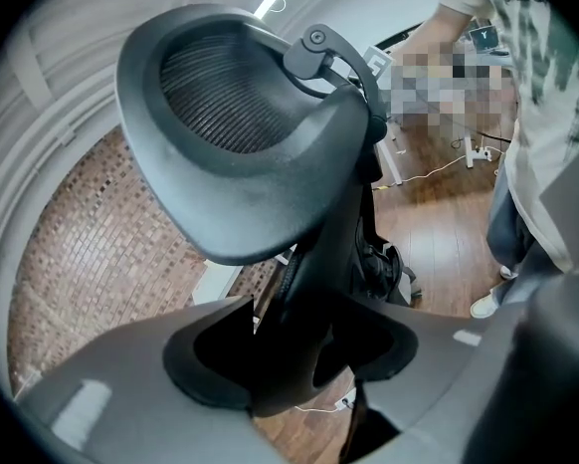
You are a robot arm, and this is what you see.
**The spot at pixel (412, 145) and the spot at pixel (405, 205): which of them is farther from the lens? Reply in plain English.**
Of the spot at pixel (412, 145) and the spot at pixel (405, 205), the one sitting further away is the spot at pixel (412, 145).

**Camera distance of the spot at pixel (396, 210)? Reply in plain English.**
Looking through the camera, the spot at pixel (396, 210) is about 116.0 cm away.

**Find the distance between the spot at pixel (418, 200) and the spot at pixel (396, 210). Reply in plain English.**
The direct distance between the spot at pixel (418, 200) and the spot at pixel (396, 210) works out to 21.3 cm.

